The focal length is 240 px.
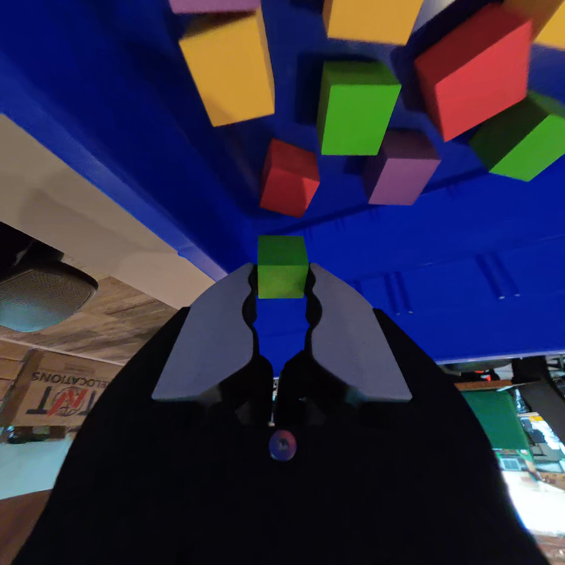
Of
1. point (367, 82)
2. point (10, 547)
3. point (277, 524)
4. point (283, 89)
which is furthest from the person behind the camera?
point (10, 547)

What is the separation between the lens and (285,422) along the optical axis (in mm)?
73

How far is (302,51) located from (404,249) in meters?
0.11

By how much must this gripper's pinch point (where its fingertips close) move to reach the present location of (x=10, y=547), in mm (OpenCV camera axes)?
(-266, 268, 87)

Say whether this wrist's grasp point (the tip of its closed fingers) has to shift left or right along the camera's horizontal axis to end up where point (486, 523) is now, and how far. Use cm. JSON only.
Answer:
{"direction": "right", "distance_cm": 3.5}

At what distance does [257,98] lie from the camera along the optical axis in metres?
0.09

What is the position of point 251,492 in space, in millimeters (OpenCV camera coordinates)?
(-6, 38, 43)

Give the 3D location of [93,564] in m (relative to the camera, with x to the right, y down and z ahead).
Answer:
(-0.029, 0.043, 0.036)

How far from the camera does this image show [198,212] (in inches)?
4.78

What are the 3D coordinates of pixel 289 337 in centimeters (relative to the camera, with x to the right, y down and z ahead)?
(0.4, 3.5, 15.1)

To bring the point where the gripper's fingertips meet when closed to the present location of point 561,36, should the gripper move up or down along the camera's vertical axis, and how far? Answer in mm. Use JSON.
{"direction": "up", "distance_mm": 67}

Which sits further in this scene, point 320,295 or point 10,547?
point 10,547

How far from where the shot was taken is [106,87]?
0.08 metres

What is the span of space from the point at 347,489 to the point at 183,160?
0.444ft

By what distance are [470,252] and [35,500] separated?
0.49 meters

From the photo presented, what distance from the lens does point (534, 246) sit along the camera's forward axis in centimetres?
11.8

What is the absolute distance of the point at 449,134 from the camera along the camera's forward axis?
0.10 meters

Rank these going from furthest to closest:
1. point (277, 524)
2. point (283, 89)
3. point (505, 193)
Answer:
point (505, 193), point (283, 89), point (277, 524)

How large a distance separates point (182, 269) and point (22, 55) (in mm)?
167

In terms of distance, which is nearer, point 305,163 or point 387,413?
point 387,413

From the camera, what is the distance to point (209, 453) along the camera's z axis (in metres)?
0.05

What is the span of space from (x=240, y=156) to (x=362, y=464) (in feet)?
0.46

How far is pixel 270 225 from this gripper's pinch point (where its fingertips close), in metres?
0.04

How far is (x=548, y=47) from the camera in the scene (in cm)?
9.4

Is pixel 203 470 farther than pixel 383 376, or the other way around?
pixel 383 376

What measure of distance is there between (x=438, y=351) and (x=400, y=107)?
11.8cm

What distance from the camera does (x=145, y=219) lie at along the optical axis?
103 mm
